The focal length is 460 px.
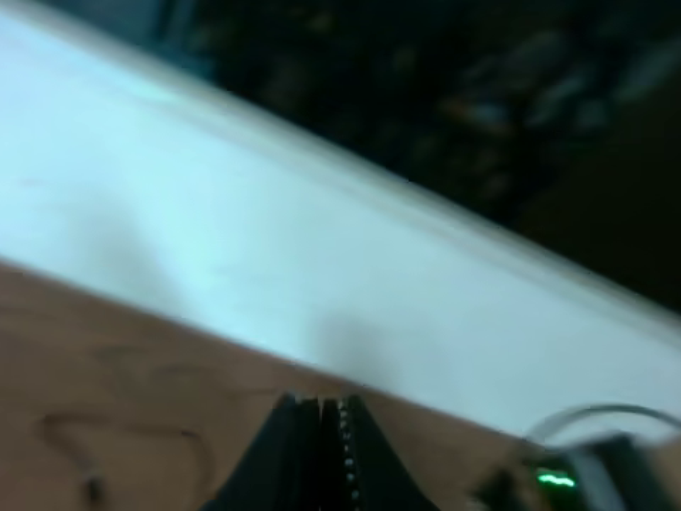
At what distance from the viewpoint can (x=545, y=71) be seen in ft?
3.263

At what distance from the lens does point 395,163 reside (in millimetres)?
1095

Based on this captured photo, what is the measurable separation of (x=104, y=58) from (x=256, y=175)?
0.214 metres

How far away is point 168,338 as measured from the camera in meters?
0.736

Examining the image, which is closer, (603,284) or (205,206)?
(205,206)

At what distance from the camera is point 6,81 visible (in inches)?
19.89

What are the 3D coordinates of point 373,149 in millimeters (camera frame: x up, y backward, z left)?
(245, -1071, -76)

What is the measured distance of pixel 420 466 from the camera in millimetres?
818

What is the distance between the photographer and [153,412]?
0.644 meters

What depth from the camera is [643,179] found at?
3.729 feet

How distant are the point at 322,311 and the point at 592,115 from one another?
2.556 feet

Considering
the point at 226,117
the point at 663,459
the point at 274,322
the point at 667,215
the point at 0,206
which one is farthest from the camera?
the point at 667,215

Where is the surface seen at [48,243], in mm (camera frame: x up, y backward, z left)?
(18, -648, 424)

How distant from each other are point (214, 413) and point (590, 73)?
1.008 metres

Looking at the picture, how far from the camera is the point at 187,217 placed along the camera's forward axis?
626mm

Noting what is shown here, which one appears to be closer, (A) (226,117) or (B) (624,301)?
(A) (226,117)

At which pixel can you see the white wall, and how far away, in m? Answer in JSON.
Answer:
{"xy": [219, 243], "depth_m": 0.654}

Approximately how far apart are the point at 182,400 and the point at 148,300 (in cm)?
16.8
